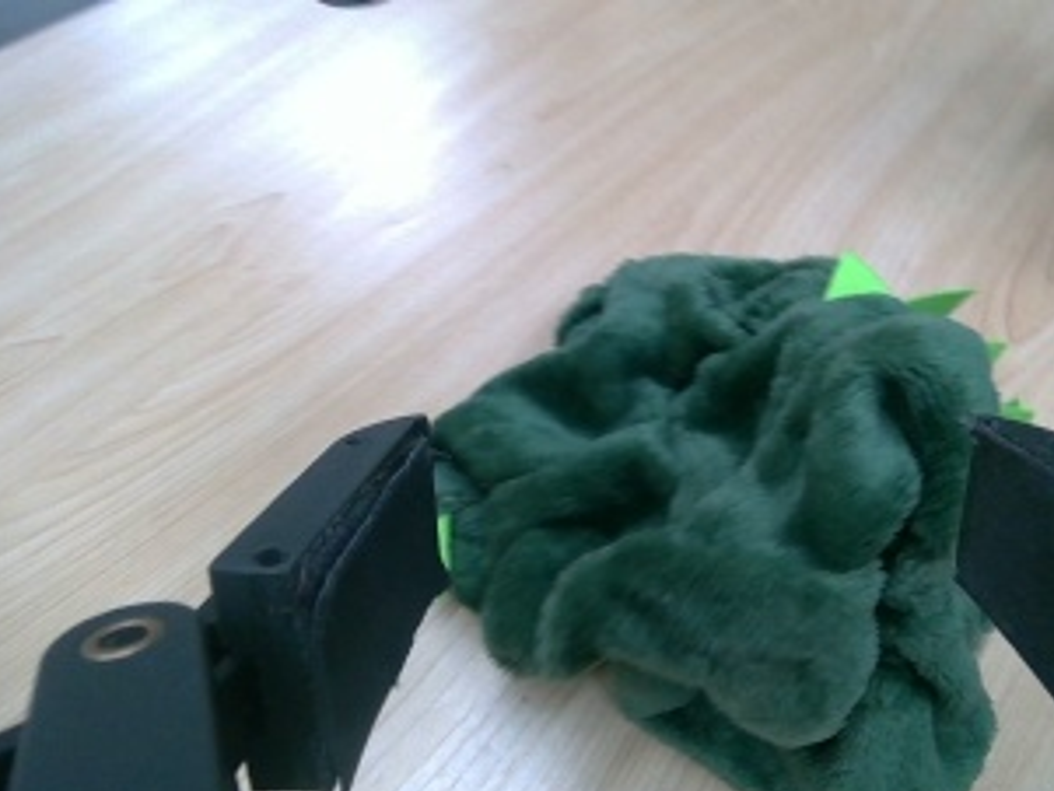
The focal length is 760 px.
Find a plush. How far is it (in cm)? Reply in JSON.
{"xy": [737, 526], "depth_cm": 14.6}
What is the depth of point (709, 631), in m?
0.139
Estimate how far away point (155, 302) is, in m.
0.283
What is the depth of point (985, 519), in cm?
9.2
